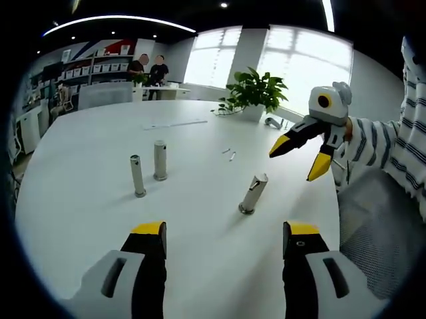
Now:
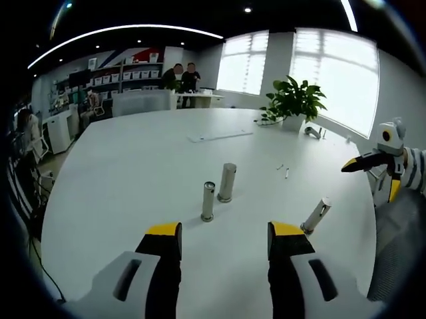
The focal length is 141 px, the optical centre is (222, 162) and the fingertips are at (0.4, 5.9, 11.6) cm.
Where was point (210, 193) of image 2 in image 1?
[135, 165]
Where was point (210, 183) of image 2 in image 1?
[134, 156]
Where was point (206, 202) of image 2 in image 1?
[135, 175]
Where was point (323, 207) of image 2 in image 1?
[256, 183]
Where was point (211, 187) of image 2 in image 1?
[135, 159]
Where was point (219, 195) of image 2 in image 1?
[155, 174]
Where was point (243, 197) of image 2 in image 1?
[180, 176]
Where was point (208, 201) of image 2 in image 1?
[135, 174]
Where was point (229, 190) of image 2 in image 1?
[162, 167]
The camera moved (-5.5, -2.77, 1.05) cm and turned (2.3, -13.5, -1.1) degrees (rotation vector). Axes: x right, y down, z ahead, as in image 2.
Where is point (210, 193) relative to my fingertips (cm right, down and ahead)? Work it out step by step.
Same point in image 1: (135, 165)
Lens distortion: too large to triangulate
Estimated depth ≈ 16.3 cm
Right of the camera = (x - centre x) × depth / focal length = (210 - 222) × 16.3 / 141 = -1.4 cm
Down from the camera = (y - centre y) × depth / focal length = (193 - 162) × 16.3 / 141 = 3.6 cm
From the fingertips = (right, down, depth) - fingertips = (-1.4, 3.6, 16.3) - (0.4, 5.9, 11.6) = (-1.8, -2.3, 4.7) cm
Between the fingers? no
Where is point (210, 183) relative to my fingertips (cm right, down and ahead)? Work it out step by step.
Same point in image 1: (134, 156)
Lens distortion: too large to triangulate
Estimated depth ≈ 16.6 cm
Right of the camera ≈ -1.5 cm
Down from the camera ≈ 2.6 cm
From the fingertips = (right, down, depth) - fingertips = (-1.5, 2.6, 16.6) - (0.4, 5.9, 11.6) = (-1.9, -3.3, 5.0) cm
Between the fingers? no
